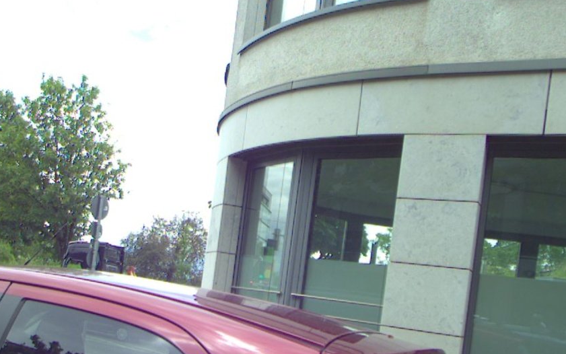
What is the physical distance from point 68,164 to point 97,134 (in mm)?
1967

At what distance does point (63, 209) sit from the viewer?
105 ft

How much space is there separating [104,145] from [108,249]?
5012mm

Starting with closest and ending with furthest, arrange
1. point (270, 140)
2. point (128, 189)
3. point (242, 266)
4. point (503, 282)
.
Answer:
1. point (503, 282)
2. point (270, 140)
3. point (242, 266)
4. point (128, 189)

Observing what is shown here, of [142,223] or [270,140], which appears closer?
[270,140]

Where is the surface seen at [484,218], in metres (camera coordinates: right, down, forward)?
(1.54, 0.34, 5.57)

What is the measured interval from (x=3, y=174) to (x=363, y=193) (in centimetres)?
2791

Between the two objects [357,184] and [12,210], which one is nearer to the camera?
[357,184]

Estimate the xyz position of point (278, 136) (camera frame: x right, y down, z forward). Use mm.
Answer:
(-62, -358, 6480)

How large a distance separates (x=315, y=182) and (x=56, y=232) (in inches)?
1155

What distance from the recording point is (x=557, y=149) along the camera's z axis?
5509 mm

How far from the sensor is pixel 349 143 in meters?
6.14

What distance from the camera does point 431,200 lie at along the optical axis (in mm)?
5550

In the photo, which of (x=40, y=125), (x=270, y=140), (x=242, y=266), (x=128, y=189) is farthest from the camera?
(x=128, y=189)

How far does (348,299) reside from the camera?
19.7 ft

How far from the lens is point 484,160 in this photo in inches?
216

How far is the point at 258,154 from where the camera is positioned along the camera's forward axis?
278 inches

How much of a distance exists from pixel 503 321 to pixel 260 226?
9.31 ft

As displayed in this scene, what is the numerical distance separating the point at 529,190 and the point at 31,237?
1437 inches

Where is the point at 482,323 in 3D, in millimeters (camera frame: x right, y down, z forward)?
(1537, 1119, 5459)

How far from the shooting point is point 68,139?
33.7m

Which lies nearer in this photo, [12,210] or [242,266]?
[242,266]

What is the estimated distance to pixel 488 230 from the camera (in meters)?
5.56
